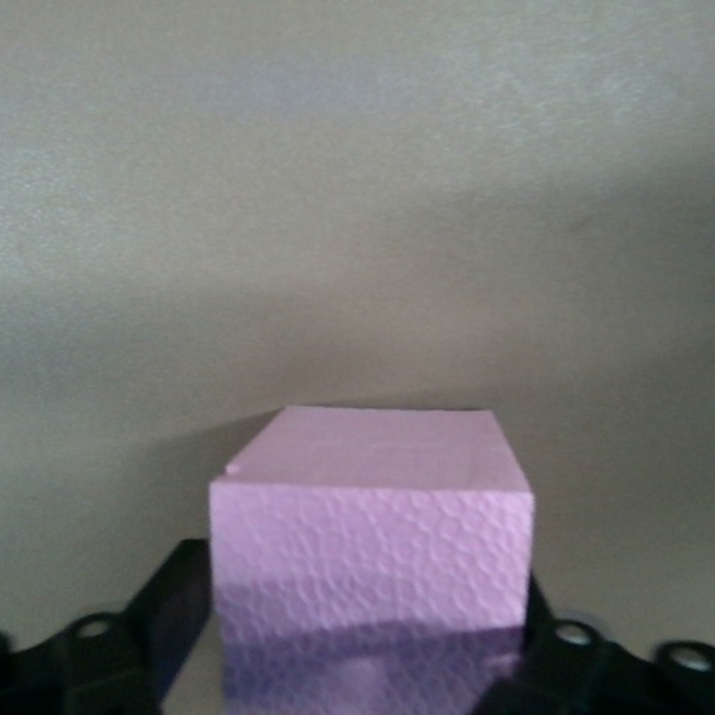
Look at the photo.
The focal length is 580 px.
Which way should you move, and how far in each direction, so you point directly at the pink block? (Unit: cm)
=> right by 0.7 cm, then up by 3.6 cm
